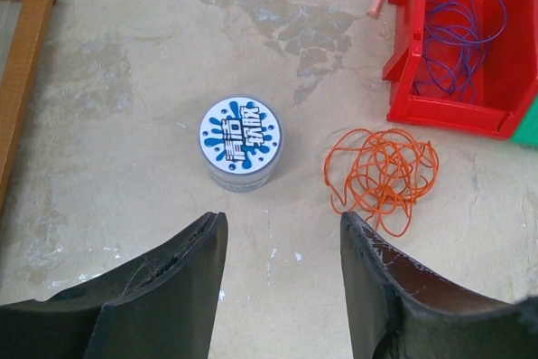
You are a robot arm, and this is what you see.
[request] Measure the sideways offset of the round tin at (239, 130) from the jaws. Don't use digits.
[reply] left by four centimetres
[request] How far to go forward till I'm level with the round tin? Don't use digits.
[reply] twelve centimetres
